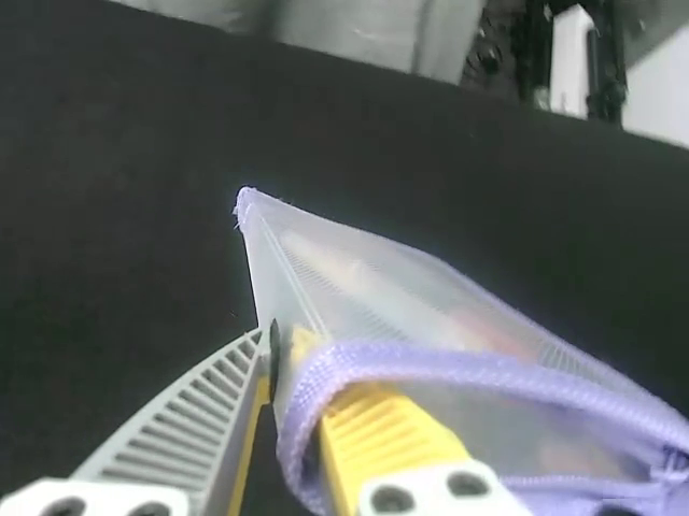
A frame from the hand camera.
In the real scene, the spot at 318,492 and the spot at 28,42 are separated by 36.8 centimetres, point to point.
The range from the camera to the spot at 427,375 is 11.1 centimetres.
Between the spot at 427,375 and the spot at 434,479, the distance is 3.6 centimetres.
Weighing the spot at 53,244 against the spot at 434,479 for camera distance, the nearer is the spot at 434,479.
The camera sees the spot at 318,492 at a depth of 10.8 centimetres.
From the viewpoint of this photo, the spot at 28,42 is 33.9 centimetres away.
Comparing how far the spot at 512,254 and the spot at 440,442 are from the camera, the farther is the spot at 512,254.
